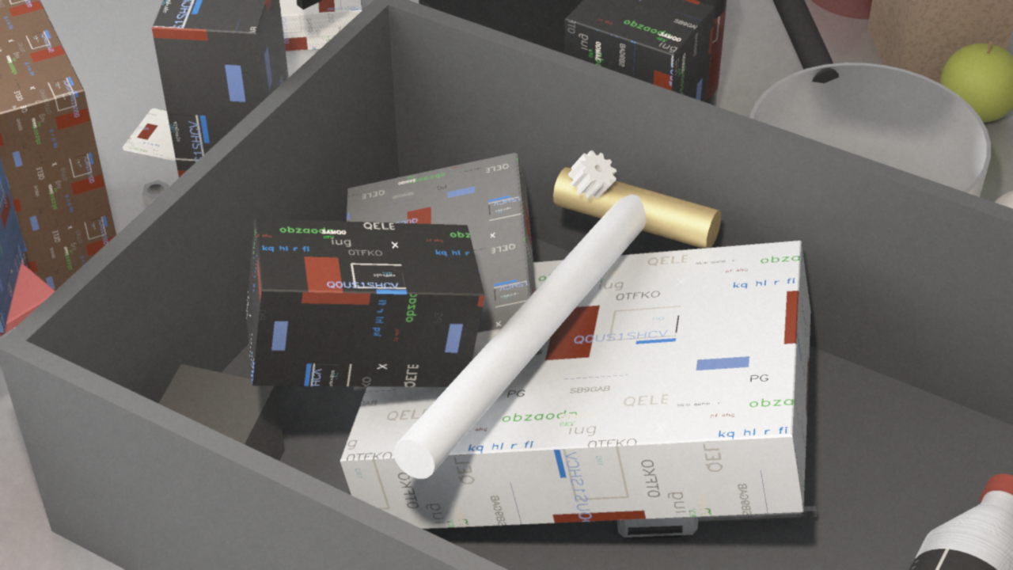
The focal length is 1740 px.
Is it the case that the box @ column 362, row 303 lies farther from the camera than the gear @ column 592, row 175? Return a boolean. false
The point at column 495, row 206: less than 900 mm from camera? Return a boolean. false
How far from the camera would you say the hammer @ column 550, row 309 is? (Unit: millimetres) roughly 1034 mm
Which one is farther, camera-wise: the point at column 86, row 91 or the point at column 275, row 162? the point at column 86, row 91
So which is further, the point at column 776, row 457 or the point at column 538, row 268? the point at column 538, row 268
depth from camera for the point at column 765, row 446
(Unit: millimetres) roughly 969 mm
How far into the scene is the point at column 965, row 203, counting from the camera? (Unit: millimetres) roughly 1065 mm
